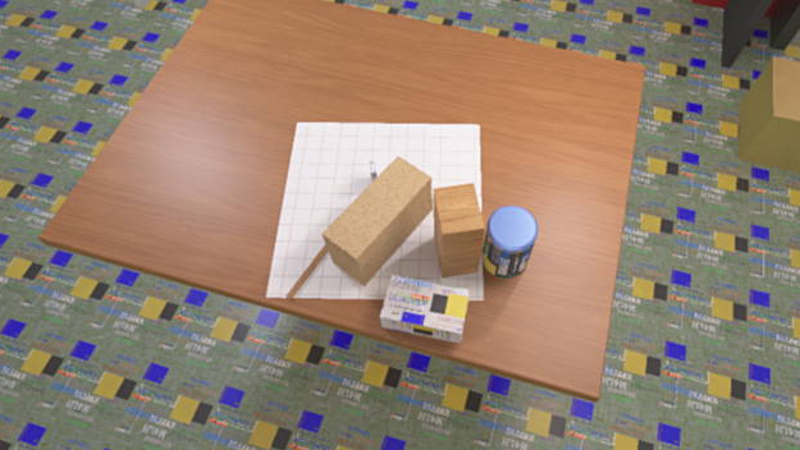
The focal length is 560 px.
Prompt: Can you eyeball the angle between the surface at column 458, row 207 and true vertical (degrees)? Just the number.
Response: 90

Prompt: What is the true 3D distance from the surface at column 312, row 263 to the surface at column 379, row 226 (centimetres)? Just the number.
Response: 15

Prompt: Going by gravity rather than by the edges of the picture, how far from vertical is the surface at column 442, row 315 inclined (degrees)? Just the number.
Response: 90

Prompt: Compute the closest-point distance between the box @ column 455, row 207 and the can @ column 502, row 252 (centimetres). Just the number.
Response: 1

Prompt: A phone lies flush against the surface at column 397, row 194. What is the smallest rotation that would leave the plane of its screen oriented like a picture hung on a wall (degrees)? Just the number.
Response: 90

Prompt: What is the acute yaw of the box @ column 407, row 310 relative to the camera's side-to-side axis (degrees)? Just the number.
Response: 14

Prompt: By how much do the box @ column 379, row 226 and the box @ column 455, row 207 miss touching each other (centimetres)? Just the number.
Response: 3

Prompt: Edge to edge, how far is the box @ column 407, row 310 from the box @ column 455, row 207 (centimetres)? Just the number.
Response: 3

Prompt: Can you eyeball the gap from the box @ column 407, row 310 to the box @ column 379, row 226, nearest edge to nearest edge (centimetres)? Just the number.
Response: 4

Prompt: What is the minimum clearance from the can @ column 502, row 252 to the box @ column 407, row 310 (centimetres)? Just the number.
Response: 6

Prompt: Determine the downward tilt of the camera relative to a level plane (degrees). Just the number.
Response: 62

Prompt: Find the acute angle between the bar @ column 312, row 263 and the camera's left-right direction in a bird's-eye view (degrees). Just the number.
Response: 58

